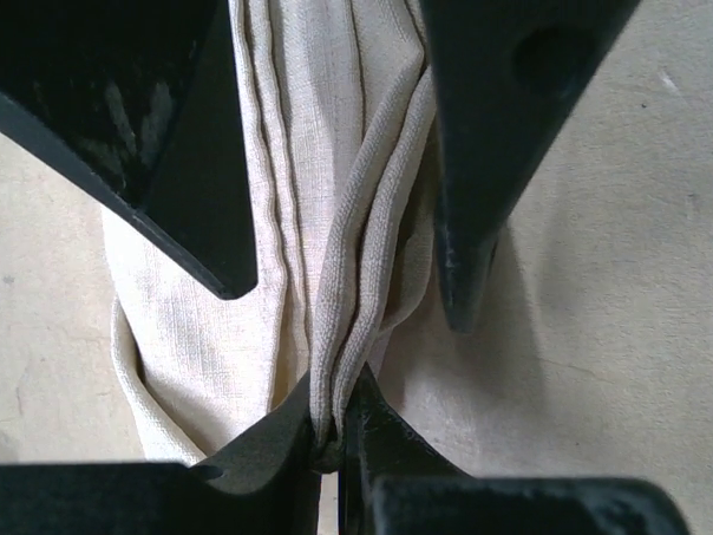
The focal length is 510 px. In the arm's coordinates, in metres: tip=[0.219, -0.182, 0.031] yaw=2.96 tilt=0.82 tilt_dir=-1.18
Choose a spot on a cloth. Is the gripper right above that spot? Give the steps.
Cloth: at (211, 354)
Where the gripper would land: (370, 358)
Gap right in the image ≈ -0.055 m
Gap up in the image ≈ -0.004 m
Image right, in the arm's axes = (cos(yaw), sin(yaw)) = (cos(2.96), sin(2.96)) = (-0.984, 0.181)
Image up, in the arm's axes = (-sin(yaw), cos(yaw)) = (-0.181, -0.984)
Move = gap right × image right + gap up × image up = -0.055 × (-0.984, 0.181) + (-0.004) × (-0.181, -0.984) = (0.055, -0.006) m
New position = tip + move = (0.219, -0.182) + (0.055, -0.006) = (0.274, -0.188) m
Distance to move = √(0.055² + (-0.006)²) = 0.055 m
Lined up (within 0.02 m)? 0.055 ≥ 0.02, so no
